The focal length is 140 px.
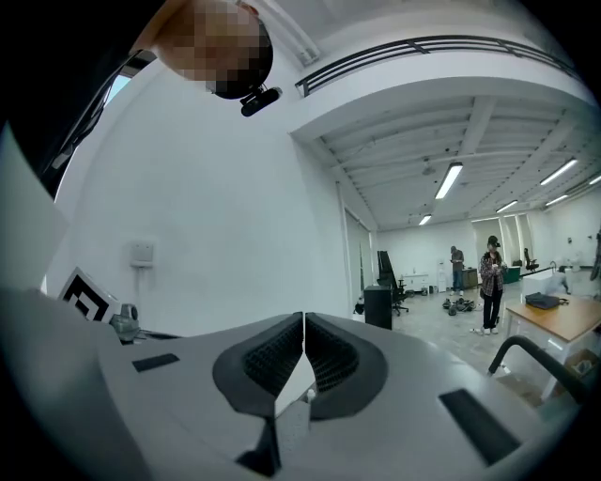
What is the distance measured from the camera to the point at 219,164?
57.7 centimetres

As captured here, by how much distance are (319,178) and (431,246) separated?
501.7 centimetres

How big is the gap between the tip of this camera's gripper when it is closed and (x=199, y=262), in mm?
555

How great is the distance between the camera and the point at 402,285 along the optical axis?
3922 mm

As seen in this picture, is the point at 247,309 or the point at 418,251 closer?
the point at 247,309

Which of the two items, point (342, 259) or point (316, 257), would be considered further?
point (342, 259)

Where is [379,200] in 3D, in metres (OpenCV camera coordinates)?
(1.800, -1.053, 3.105)

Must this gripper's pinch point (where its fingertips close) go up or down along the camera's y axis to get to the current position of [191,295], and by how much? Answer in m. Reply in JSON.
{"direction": "down", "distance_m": 0.140}

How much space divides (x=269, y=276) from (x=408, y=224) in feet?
17.348

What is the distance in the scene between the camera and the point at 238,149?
674 mm

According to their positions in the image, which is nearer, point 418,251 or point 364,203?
point 364,203

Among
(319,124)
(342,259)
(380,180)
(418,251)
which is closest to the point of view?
(319,124)

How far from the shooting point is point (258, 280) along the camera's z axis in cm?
70.8

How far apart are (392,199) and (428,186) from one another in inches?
34.78

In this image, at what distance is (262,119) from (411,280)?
5.788m

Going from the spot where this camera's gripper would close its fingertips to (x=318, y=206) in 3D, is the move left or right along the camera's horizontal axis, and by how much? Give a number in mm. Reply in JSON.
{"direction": "right", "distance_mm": 147}

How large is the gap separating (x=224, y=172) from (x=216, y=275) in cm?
49.3

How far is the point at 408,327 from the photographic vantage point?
2.294 meters

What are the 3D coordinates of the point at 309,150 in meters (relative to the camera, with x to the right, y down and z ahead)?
(0.049, -1.034, 1.401)

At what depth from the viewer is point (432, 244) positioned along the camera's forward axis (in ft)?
13.116

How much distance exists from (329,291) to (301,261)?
537 mm

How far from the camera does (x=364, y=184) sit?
2428 mm

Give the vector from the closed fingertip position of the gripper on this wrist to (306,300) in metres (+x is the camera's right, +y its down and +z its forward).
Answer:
(0.019, 0.369, 0.923)

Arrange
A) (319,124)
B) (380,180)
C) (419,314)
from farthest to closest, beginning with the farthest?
(419,314) → (380,180) → (319,124)

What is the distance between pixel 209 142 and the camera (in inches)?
20.92

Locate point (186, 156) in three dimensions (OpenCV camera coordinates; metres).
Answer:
(-0.509, -0.377, 0.445)

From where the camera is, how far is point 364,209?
3.454 metres
